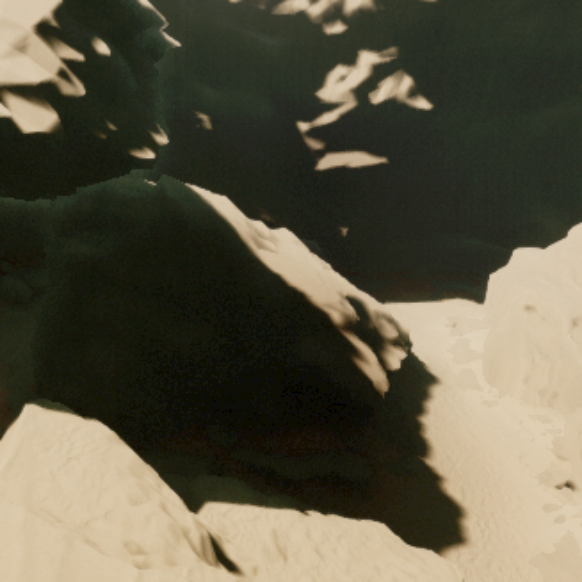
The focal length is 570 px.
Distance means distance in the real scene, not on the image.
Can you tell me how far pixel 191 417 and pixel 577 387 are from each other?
69.9 ft

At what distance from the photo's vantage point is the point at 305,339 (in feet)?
86.5

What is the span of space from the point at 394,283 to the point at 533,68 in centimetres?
2518

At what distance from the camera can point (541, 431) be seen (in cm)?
3097

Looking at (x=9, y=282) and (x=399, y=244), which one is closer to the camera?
(x=9, y=282)

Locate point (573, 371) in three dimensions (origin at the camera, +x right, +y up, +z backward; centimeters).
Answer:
(1585, -468, -3174)

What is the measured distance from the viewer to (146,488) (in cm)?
1189

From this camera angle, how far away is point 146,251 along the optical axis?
27497 mm

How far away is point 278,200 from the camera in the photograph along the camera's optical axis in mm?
55658

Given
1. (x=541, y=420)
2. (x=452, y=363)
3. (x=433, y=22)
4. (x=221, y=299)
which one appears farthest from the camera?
(x=433, y=22)

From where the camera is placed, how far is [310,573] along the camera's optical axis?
13276 mm

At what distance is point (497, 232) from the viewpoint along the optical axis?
63425mm

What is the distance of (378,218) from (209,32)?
78.2ft

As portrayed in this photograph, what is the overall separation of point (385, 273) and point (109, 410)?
45.7 metres

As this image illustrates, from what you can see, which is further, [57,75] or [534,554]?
[534,554]

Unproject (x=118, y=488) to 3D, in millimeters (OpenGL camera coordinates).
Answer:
(-3566, -4100, -11175)

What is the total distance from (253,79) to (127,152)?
44213mm

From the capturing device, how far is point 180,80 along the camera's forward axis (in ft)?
176

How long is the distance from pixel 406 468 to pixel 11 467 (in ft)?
64.3

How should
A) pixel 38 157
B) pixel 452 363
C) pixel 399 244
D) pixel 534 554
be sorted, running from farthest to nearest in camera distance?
pixel 399 244
pixel 452 363
pixel 534 554
pixel 38 157

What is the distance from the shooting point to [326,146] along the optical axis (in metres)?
58.5

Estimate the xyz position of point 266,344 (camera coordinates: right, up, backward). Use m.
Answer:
(-1.15, -2.60, -25.98)
